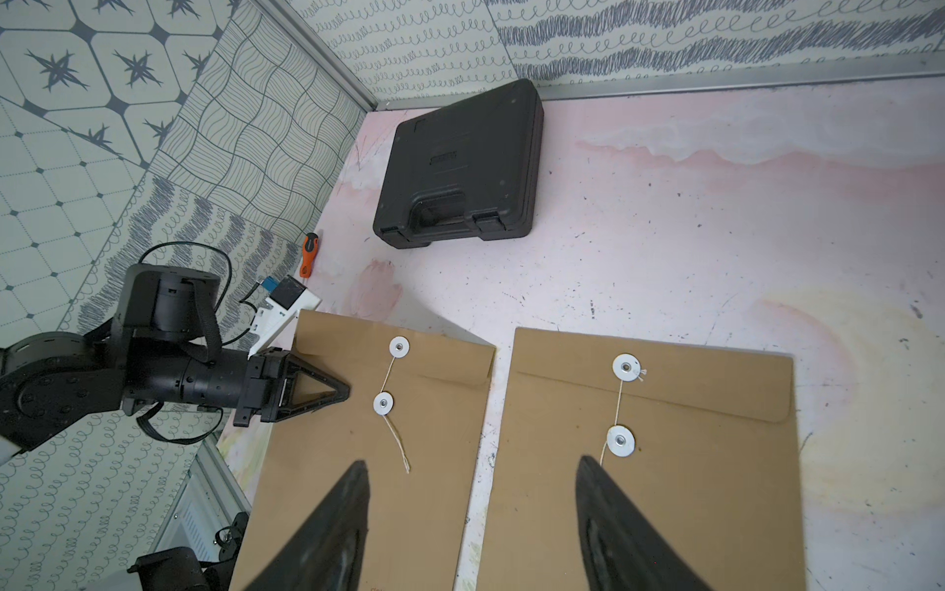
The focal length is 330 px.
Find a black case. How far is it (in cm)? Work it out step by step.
Pixel: (460, 179)
Opposite edges: (452, 105), (465, 237)
Size in pixels = sqrt((465 - 452)**2 + (237 - 105)**2) = 133 px
Physical size ~ 18.6 cm
Depth = focal length * physical size / size in pixels = 330 * 18.6 / 133 = 46.2 cm
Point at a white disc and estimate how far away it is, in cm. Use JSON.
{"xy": [621, 444], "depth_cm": 30.0}
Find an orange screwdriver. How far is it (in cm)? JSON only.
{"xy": [310, 249], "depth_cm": 64.6}
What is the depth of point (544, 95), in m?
0.497
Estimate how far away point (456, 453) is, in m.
0.372
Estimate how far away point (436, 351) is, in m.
0.398
